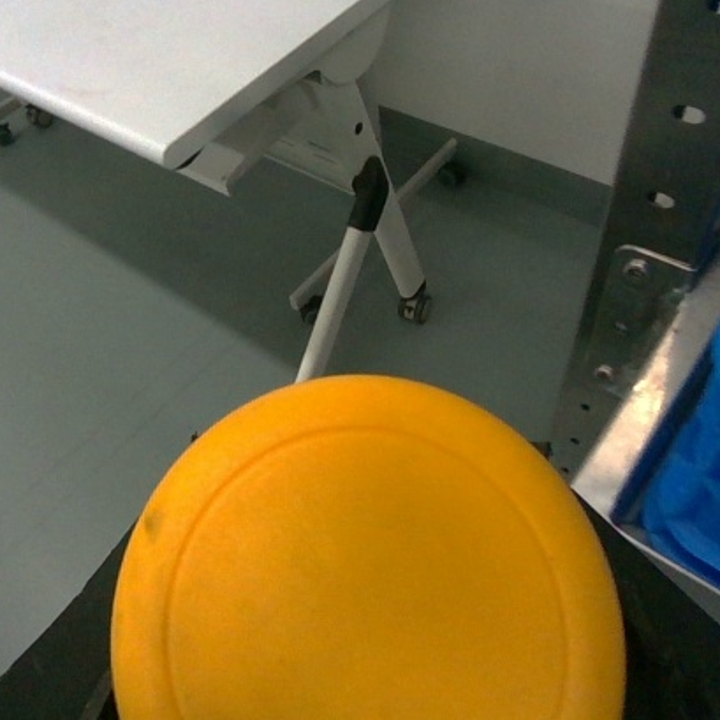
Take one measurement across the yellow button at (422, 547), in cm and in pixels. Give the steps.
Real size ~ 4.3 cm
Edges: (127, 547), (601, 547)
Size in pixels = 601 - 127 = 474 px
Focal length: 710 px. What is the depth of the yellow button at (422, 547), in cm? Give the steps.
Depth = focal length * real size / size in pixels = 710 * 4.3 / 474 = 6.4 cm
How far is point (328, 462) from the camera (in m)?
0.07
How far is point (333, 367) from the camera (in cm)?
130.0
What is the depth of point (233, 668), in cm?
6.3
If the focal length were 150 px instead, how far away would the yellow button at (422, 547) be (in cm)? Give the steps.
Depth = focal length * real size / size in pixels = 150 * 4.3 / 474 = 1.4 cm
